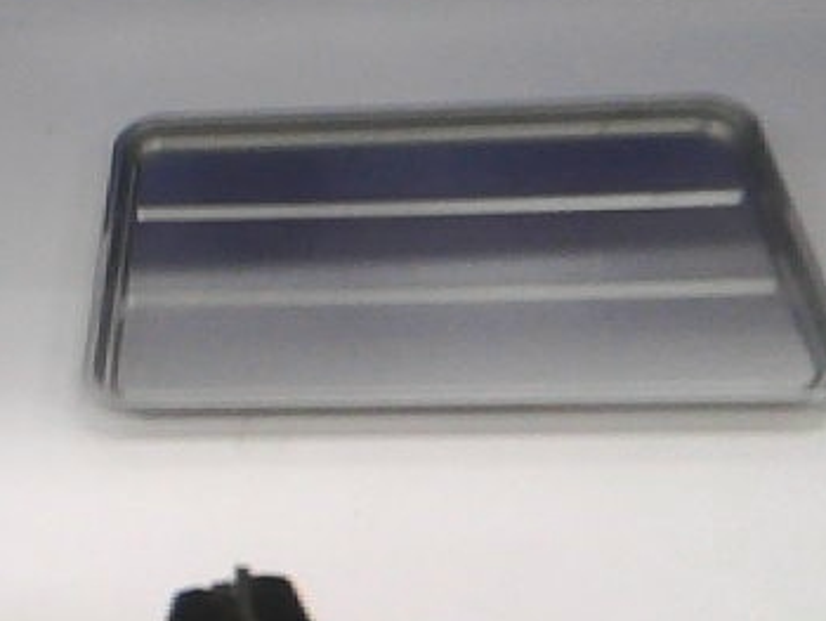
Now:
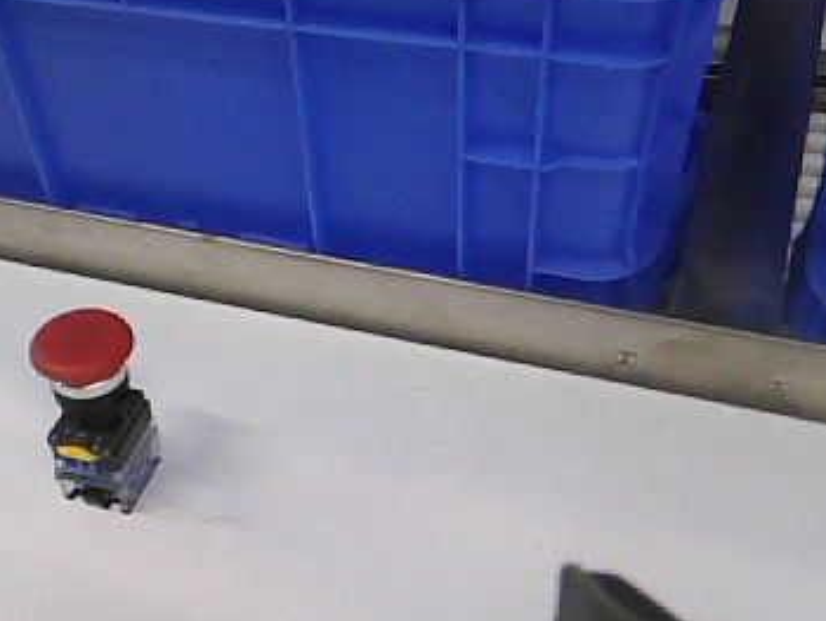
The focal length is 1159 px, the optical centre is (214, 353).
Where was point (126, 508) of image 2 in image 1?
out of view
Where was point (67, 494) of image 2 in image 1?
out of view
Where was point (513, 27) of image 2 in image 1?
out of view
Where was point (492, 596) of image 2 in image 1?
[122, 84]
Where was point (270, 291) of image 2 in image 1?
out of view
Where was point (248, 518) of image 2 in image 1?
out of view
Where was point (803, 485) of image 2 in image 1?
out of view
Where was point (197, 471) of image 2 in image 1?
out of view
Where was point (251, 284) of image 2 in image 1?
out of view
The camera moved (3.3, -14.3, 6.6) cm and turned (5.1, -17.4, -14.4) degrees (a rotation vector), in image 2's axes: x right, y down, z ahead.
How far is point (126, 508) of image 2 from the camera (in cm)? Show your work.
Same point in image 1: out of view, so can't triangulate
Depth ≈ 45.5 cm
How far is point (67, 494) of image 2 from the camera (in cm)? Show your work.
Same point in image 1: out of view, so can't triangulate
Depth ≈ 46.4 cm
